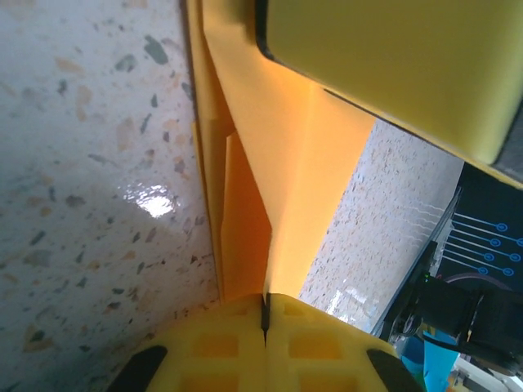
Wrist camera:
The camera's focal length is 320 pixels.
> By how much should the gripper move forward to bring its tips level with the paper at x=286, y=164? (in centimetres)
1.7 centimetres.
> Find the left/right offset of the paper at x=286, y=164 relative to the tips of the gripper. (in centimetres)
Right 0.5 centimetres.
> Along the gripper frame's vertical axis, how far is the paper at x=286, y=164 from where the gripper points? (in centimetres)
Up 4.0 centimetres.
